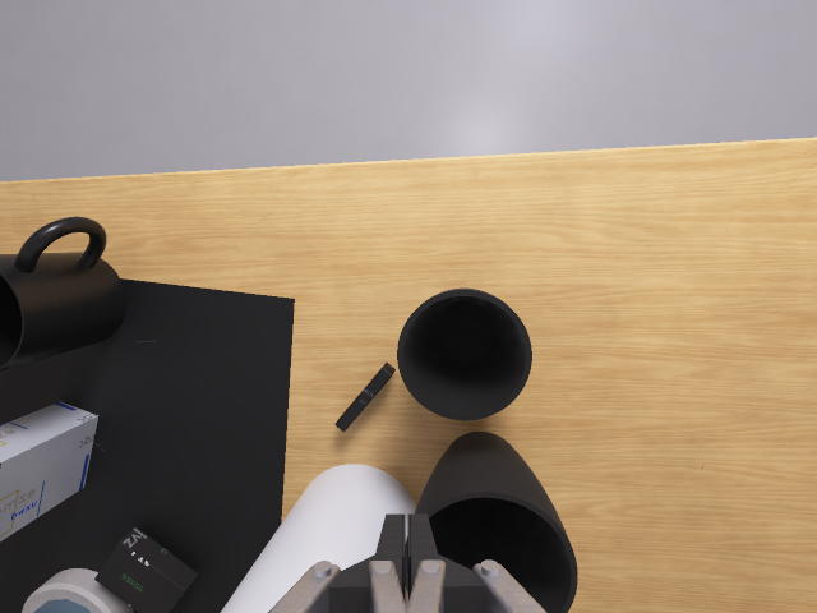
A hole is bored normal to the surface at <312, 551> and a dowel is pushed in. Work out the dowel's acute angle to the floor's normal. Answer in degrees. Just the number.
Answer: 89
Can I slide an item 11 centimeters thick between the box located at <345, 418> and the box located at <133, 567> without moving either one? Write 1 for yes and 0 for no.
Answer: 1
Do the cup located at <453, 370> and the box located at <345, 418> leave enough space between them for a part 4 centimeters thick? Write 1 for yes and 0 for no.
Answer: 0
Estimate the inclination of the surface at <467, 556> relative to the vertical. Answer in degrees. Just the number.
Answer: 9
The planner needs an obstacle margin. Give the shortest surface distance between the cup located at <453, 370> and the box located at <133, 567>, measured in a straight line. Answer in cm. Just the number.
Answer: 26
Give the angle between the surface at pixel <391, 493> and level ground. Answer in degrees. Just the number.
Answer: 88
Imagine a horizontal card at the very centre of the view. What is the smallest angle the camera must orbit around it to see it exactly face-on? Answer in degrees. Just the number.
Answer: 11
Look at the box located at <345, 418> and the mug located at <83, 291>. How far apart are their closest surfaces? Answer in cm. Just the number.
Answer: 18
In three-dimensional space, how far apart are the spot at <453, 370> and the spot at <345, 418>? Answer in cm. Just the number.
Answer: 8
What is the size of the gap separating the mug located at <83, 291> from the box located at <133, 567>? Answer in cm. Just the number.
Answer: 15
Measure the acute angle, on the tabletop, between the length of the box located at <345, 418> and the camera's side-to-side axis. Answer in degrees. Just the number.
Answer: 51
